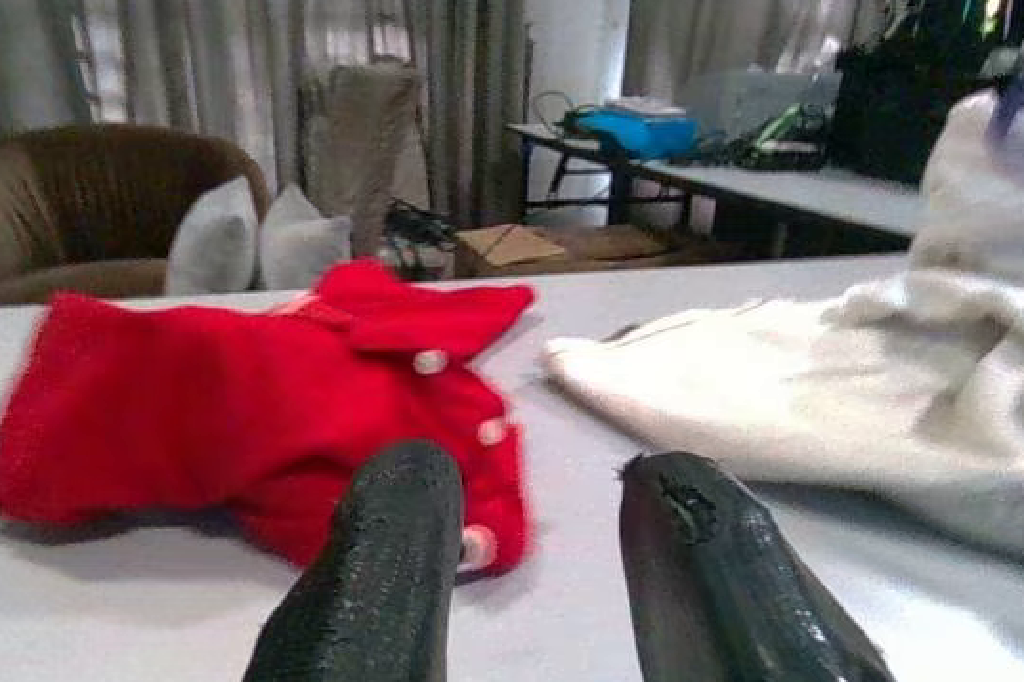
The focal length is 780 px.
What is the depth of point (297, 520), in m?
0.32
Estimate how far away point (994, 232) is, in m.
0.41
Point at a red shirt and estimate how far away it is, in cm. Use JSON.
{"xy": [245, 415], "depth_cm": 30.8}
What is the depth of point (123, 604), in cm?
30.0
